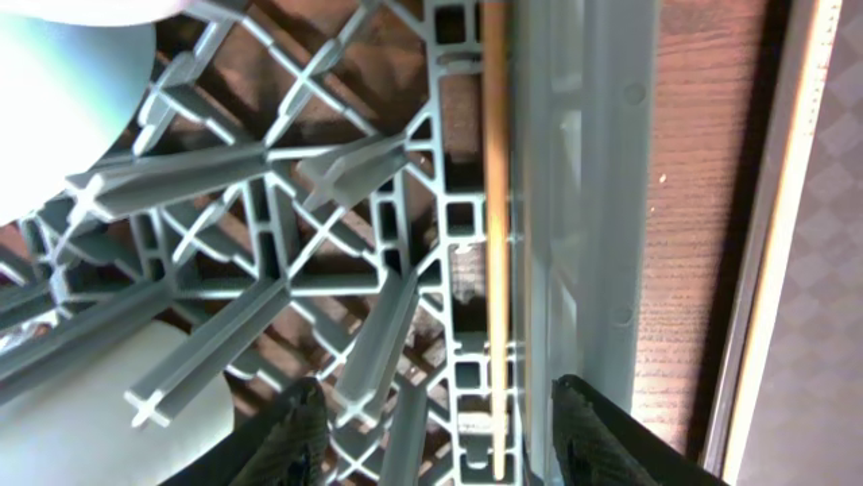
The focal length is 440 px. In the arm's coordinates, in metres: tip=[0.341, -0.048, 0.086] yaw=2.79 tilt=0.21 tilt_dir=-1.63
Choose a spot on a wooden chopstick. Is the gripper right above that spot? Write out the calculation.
Wooden chopstick: pixel (498, 231)
Where the gripper would land: (444, 278)
Offset right in the picture ~ 0.020 m
Offset up in the picture ~ 0.020 m
Picture right, in the arm's axes = (cos(yaw), sin(yaw)) = (cos(2.79), sin(2.79)) = (-0.939, 0.344)
Picture up, in the arm's axes = (-sin(yaw), cos(yaw)) = (-0.344, -0.939)
Move = offset right * picture right + offset up * picture up = 0.020 * (-0.939, 0.344) + 0.020 * (-0.344, -0.939) = (-0.026, -0.012) m
New position = tip + move = (0.341, -0.048) + (-0.026, -0.012) = (0.315, -0.060) m
Length of the move = sqrt((-0.026)**2 + (-0.012)**2) = 0.029 m
Lined up (within 0.02 m)? 0.029 >= 0.02, so no
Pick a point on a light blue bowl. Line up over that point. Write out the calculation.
Light blue bowl: pixel (55, 68)
Where the gripper would land: (444, 278)
Offset right in the picture ~ -0.087 m
Offset up in the picture ~ 0.069 m
Picture right, in the arm's axes = (cos(yaw), sin(yaw)) = (cos(2.79), sin(2.79)) = (-0.939, 0.344)
Picture up, in the arm's axes = (-sin(yaw), cos(yaw)) = (-0.344, -0.939)
Move = offset right * picture right + offset up * picture up = -0.087 * (-0.939, 0.344) + 0.069 * (-0.344, -0.939) = (0.058, -0.095) m
New position = tip + move = (0.341, -0.048) + (0.058, -0.095) = (0.399, -0.143) m
Length of the move = sqrt(0.058**2 + (-0.095)**2) = 0.111 m
Lined up before the move (within 0.02 m)? 0.111 >= 0.02, so no
